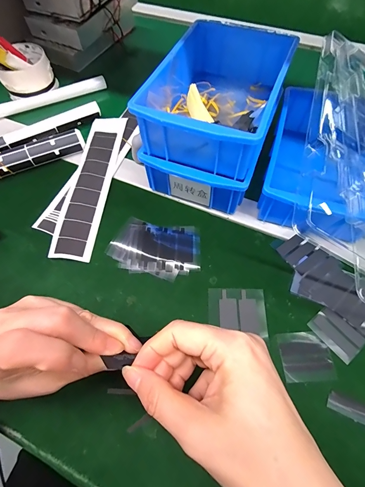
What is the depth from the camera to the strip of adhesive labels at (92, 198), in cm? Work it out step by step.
Edge pixels: (107, 118), (68, 259)
Physical size across the view ≈ 20.2 cm
Size in the image = sqrt((107 - 68)^2 + (259 - 118)^2) = 146 px
Focal length ≈ 270 px
Distance from the camera = focal length * physical size / size in the image = 270 * 20.2 / 146 = 37.4 cm
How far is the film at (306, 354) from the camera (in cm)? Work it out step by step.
Edge pixels: (275, 336), (336, 379)
Physical size across the view ≈ 7.4 cm
Size in the image = sqrt((336 - 275)^2 + (379 - 336)^2) = 75 px
Distance from the camera = focal length * physical size / size in the image = 270 * 7.4 / 75 = 26.6 cm
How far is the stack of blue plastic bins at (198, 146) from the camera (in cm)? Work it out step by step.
Edge pixels: (231, 25), (173, 197)
Physical size across the view ≈ 23.4 cm
Size in the image = sqrt((231 - 173)^2 + (197 - 25)^2) = 182 px
Distance from the camera = focal length * physical size / size in the image = 270 * 23.4 / 182 = 34.7 cm
